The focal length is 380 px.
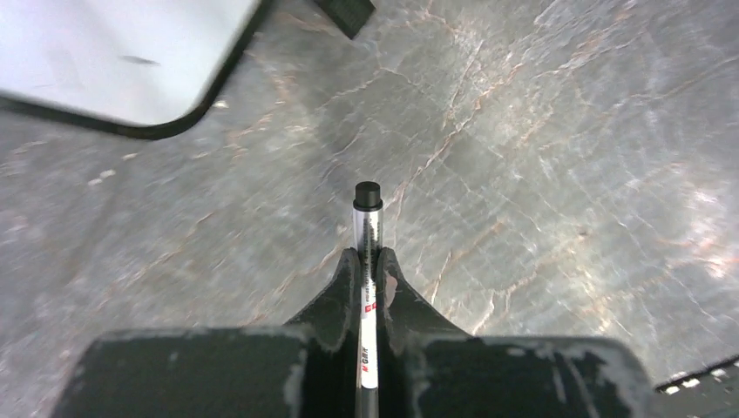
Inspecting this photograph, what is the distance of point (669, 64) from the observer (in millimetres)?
150

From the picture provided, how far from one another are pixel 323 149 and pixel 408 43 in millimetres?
54

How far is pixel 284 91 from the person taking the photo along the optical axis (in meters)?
0.148

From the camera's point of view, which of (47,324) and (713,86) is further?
(47,324)

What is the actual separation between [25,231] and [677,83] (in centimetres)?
29.2

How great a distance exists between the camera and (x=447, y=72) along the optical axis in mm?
148

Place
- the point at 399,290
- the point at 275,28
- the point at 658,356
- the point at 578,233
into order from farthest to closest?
the point at 658,356 > the point at 578,233 > the point at 275,28 > the point at 399,290

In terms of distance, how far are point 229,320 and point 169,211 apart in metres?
0.069

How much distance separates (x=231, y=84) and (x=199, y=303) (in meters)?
0.115

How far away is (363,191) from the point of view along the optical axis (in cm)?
12.8

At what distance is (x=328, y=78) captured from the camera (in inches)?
5.78

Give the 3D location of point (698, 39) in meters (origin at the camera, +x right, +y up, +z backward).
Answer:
(0.127, 0.067, -0.146)

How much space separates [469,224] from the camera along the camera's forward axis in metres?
0.181

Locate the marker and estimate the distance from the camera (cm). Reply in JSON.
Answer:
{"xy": [367, 205], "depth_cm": 12.9}

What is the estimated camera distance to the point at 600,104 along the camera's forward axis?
0.156 m

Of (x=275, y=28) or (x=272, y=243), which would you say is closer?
(x=275, y=28)

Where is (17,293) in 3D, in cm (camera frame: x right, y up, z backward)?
(-17.9, -4.2, -18.7)

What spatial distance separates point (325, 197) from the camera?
171 millimetres
